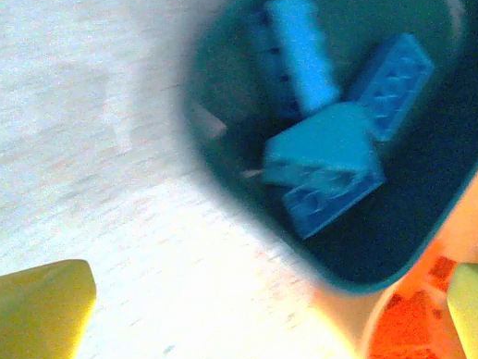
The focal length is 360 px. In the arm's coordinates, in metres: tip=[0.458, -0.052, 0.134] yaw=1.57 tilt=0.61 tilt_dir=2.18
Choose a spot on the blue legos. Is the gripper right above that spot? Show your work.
Blue legos: at (325, 154)
Where the gripper would land: (163, 185)
Error right in the image: about 0.069 m
Error up in the image: about 0.019 m
Image right, in the arm's axes = (cos(yaw), sin(yaw)) = (cos(1.57), sin(1.57)) = (0.001, 1.000)
Image up, in the arm's axes = (-sin(yaw), cos(yaw)) = (-1.000, 0.001)
Move = error right * image right + error up * image up = 0.069 * (0.001, 1.000) + 0.019 * (-1.000, 0.001) = (-0.019, 0.069) m
Goal = tip + move = (0.458, -0.052) + (-0.019, 0.069) = (0.439, 0.017) m
Length of the move = sqrt((-0.019)^2 + 0.069^2) = 0.072 m
Lined up (within 0.02 m)? 0.072 >= 0.02, so no
